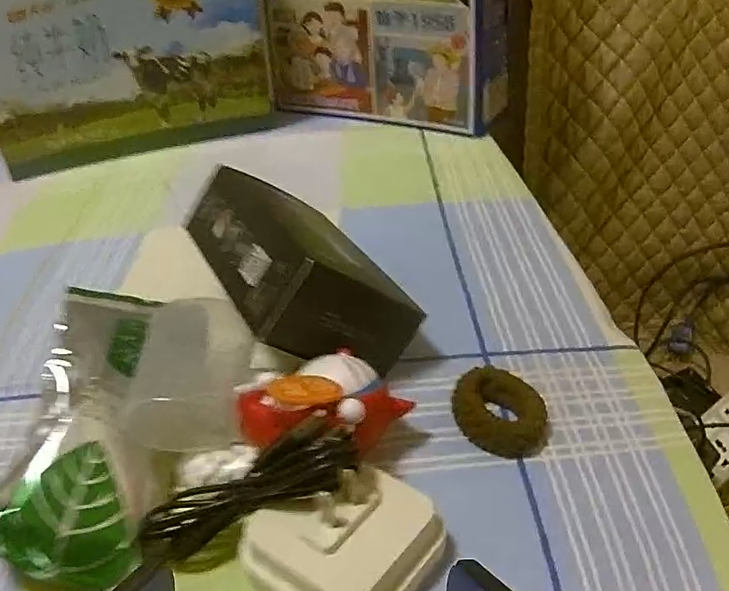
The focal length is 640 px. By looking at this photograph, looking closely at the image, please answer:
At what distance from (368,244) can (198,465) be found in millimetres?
218

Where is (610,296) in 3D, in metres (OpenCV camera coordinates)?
(0.313, -0.008, 0.780)

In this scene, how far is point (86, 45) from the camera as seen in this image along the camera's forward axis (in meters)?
0.527

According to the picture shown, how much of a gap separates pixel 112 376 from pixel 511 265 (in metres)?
0.257

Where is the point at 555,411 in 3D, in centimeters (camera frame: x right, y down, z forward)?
(9.4, 5.4, 30.3)

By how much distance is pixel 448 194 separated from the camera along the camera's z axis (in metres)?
0.494

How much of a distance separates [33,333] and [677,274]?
2.443 ft

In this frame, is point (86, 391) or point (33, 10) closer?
point (86, 391)

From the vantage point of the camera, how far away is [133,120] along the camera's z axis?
0.580 metres

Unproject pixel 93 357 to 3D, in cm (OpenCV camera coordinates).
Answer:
(-12.8, 2.6, 28.4)

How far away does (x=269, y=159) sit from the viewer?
56.4 centimetres

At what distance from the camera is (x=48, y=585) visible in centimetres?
22.6

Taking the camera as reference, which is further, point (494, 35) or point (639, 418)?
point (494, 35)

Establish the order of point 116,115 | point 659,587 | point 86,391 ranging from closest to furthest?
point 659,587 < point 86,391 < point 116,115

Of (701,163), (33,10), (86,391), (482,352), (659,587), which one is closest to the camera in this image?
(659,587)

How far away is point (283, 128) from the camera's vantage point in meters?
0.622

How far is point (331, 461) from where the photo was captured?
0.754ft

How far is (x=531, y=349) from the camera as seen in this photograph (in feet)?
1.124

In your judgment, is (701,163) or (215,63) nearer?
(215,63)

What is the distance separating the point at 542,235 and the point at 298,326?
231 millimetres

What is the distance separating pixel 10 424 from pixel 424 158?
392 mm

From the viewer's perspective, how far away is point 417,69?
0.574m

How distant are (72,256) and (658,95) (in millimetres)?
628
